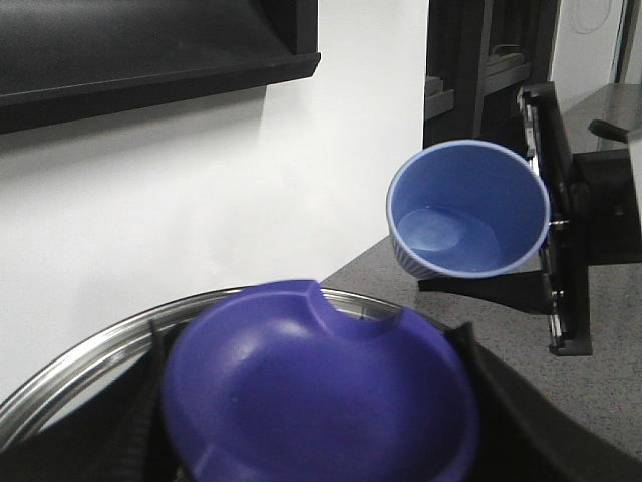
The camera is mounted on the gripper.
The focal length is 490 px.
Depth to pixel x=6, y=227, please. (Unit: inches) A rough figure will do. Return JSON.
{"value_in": 15}
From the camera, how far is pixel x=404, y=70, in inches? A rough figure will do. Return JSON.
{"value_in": 30}
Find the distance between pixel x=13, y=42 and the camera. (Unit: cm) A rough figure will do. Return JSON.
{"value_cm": 30}
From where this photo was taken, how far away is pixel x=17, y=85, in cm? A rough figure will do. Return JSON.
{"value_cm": 30}
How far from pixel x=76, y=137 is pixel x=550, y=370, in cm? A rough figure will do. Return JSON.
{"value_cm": 51}
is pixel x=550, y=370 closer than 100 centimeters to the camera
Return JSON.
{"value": true}
